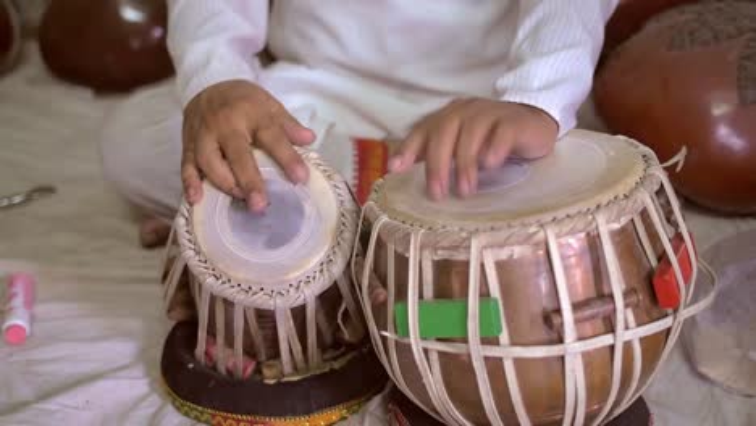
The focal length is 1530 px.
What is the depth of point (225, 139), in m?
1.443
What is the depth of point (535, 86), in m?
1.409
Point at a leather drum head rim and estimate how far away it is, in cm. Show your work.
Pixel: (527, 186)
Opposite edges: (378, 208), (653, 160)
Apparent size = √((653 − 378)² + (208 − 160)²) = 279 px
Actual size ≈ 23.5 cm
Depth = focal length × actual size / apparent size = 1530 × 23.5 / 279 = 128.9 cm
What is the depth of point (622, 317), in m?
1.258
